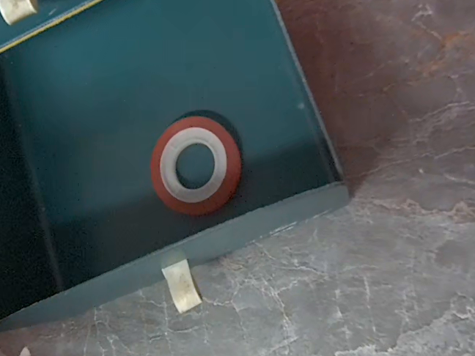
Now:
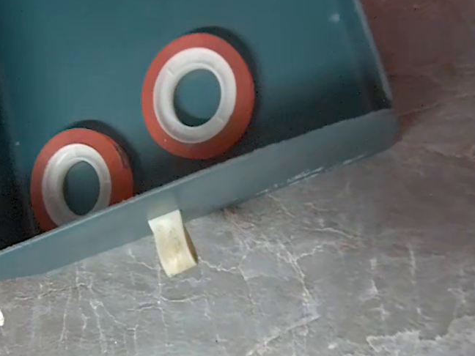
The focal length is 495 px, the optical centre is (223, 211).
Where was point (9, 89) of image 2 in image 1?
[35, 161]
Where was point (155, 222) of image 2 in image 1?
[167, 269]
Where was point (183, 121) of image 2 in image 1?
[184, 184]
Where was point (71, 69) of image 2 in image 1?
[88, 144]
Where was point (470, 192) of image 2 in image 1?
[408, 235]
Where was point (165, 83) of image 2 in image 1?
[169, 155]
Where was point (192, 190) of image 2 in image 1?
[197, 244]
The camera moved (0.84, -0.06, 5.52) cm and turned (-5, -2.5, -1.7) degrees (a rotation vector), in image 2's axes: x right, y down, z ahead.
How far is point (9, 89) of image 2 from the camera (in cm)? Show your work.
Same point in image 1: (35, 161)
Lens distortion: small, but non-square pixels can throw off triangulation
Depth ≈ 26.4 cm
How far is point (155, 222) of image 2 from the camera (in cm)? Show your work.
Same point in image 1: (167, 269)
Lens distortion: small
Corrected for the turn = (167, 269) rotated by (5, 2.5, 1.7) degrees = (188, 224)
Parallax in x = 188 - 155 = 33 px
Pixels from centre = 188 - 223 = -35 px
Depth = (focal length · move right - pixels from centre · move ahead) / parallax = (495 · 0.84 - (-35) · 5.52) / 33 = (415.8 - (-193.2)) / 33 = 609 / 33 = 18.5 cm
